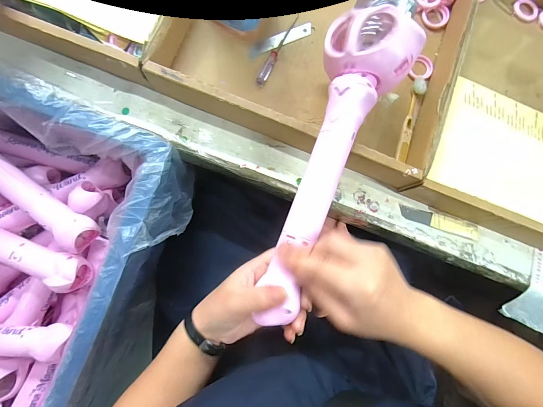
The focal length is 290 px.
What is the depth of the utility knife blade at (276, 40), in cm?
39.6
